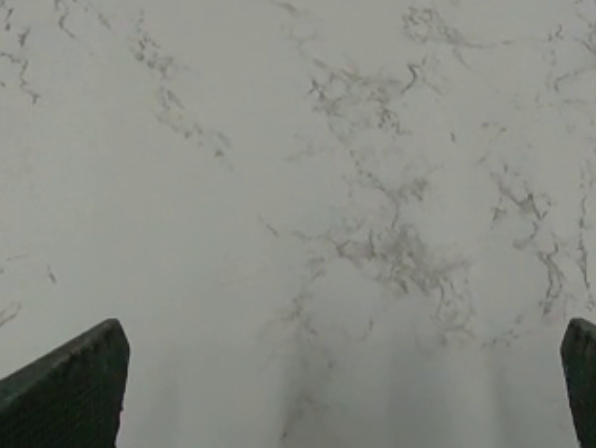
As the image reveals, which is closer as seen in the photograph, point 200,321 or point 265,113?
point 200,321

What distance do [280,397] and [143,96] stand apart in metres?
0.128

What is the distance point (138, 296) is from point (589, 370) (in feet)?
0.480

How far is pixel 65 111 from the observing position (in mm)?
278

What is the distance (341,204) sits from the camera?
246 millimetres

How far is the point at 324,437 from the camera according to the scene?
206mm

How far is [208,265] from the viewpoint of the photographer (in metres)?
0.238

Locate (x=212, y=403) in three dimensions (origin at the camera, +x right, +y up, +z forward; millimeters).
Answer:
(-24, -51, 214)

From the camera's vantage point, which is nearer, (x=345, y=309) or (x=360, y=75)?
(x=345, y=309)

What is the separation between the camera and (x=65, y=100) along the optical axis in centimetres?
28.1

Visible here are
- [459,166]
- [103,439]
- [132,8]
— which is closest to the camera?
[103,439]

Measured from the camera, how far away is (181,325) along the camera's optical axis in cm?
22.8

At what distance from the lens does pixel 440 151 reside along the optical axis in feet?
0.833

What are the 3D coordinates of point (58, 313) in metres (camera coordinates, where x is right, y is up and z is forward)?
(-0.074, -0.028, 0.234)

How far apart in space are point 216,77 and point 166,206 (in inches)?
2.29

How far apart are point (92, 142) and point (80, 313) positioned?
67 mm

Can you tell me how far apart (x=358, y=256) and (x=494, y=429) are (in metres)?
0.067

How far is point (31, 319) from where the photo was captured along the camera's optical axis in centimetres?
23.5

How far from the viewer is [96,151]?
0.877 feet

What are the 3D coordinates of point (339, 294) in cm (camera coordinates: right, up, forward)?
(1.3, -2.2, 22.9)

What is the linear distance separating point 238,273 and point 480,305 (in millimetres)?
76

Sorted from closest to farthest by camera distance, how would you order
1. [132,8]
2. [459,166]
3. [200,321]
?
1. [200,321]
2. [459,166]
3. [132,8]

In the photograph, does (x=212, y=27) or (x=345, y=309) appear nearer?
(x=345, y=309)
